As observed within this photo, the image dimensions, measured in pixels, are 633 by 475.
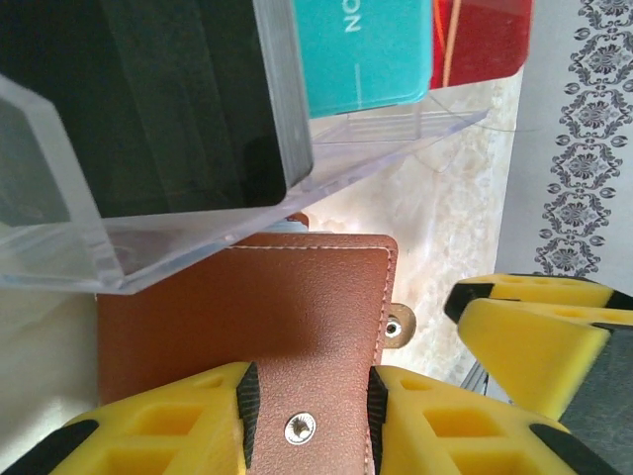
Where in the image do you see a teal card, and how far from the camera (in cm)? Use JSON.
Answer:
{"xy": [361, 49], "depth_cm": 6.9}

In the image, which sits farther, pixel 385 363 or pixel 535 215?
pixel 535 215

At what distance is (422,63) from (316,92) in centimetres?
2.1

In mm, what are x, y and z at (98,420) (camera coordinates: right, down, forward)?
(-35, 30, 64)

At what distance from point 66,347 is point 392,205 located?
0.168m

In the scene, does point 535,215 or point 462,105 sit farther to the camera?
point 535,215

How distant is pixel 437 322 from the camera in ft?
1.072

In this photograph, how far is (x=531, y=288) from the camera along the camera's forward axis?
0.156m

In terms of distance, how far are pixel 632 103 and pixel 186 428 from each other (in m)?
0.563

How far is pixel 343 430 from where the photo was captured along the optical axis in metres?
0.110

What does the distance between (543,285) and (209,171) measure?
5.95 inches

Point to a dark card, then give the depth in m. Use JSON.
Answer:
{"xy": [148, 99], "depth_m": 0.053}

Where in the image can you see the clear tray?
(198, 247)

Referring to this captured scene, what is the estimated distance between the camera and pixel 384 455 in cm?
7.8

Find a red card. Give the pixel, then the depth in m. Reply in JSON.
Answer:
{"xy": [485, 40], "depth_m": 0.090}

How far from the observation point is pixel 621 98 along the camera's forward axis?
43.8cm

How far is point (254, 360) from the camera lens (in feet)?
0.317

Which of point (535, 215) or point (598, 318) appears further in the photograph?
point (535, 215)

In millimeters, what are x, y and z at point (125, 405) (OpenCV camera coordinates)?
(-33, 29, 68)

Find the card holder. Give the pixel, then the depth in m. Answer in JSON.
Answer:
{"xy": [247, 317], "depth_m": 0.093}

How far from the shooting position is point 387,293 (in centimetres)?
10.9

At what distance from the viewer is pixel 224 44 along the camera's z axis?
0.048 m
